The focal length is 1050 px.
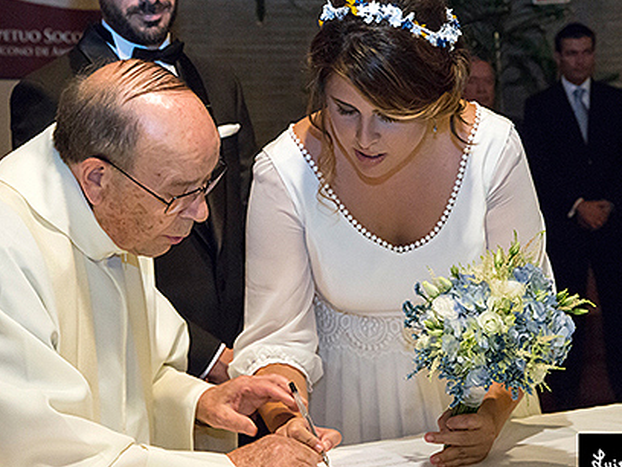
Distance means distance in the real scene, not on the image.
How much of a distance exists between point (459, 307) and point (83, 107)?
0.87 m

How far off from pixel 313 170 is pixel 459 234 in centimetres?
45

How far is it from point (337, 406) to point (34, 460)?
126 centimetres

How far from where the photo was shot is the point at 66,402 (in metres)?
1.98

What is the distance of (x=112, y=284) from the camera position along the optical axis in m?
2.38

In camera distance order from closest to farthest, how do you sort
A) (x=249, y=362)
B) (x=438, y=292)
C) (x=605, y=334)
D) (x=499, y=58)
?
(x=438, y=292) → (x=249, y=362) → (x=605, y=334) → (x=499, y=58)

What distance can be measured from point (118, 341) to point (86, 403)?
35 cm

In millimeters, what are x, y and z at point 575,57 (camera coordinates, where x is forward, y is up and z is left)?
(6350, 1074, -1614)

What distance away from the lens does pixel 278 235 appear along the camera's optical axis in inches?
113

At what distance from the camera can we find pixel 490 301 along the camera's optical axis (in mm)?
2117

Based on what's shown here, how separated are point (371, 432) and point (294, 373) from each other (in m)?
0.41

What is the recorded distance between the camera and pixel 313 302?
303cm

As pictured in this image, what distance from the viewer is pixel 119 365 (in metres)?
2.37

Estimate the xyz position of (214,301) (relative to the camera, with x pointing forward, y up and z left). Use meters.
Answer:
(3.44, -0.22, 0.32)

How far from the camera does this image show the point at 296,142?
2963 millimetres

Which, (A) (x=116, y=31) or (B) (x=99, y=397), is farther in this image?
(A) (x=116, y=31)

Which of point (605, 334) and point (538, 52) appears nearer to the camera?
point (605, 334)

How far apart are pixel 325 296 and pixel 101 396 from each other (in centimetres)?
84

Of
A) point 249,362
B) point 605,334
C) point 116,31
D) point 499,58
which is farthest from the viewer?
point 499,58

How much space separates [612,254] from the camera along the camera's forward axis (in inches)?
249

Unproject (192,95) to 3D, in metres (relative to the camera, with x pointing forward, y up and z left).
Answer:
(2.17, 0.29, 0.24)

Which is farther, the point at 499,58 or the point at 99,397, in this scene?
the point at 499,58

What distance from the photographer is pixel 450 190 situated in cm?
293
